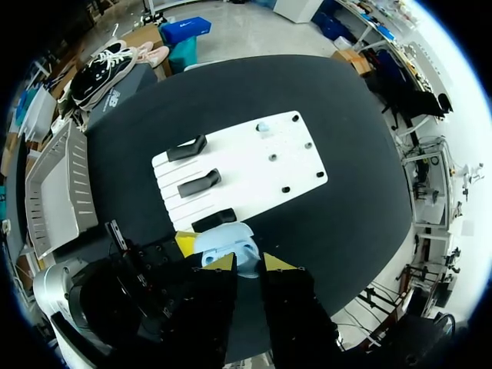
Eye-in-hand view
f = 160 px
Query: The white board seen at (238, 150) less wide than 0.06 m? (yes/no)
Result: no
